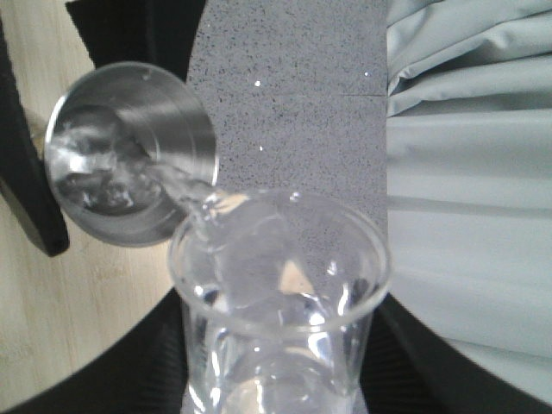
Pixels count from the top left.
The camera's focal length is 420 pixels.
Q: For this image, determine the depth of the surface at x=308, y=90.
A: 43 centimetres.
Q: For my depth test, please say which of the surface at x=336, y=93 and the surface at x=15, y=258 is the farther object.
A: The surface at x=336, y=93.
Q: What's the depth of the surface at x=270, y=178 in this frame?
A: 40 centimetres.
Q: Identify whichever of the surface at x=99, y=306 and the surface at x=419, y=303 lies farther from the camera.
A: The surface at x=419, y=303.
